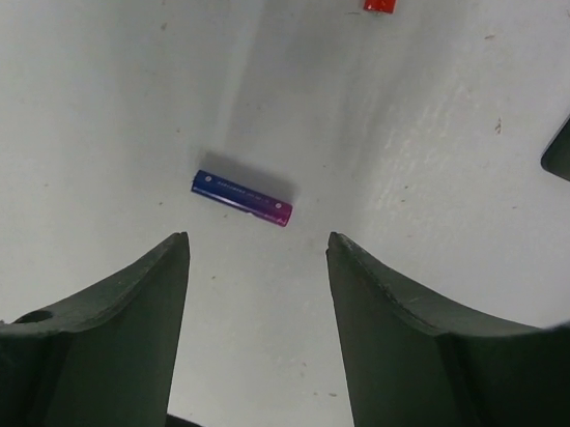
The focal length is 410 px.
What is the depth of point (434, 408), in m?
0.063
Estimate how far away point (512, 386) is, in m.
0.046
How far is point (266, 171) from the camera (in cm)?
17.0
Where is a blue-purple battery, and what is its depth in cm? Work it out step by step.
Pixel: (210, 186)
Edges: (193, 179), (289, 216)
Size in pixels = √((289 − 193)² + (216 − 179)²) = 103 px
Physical size ≈ 4.2 cm
Depth = focal length × physical size ÷ size in pixels = 410 × 4.2 ÷ 103 = 16.7 cm
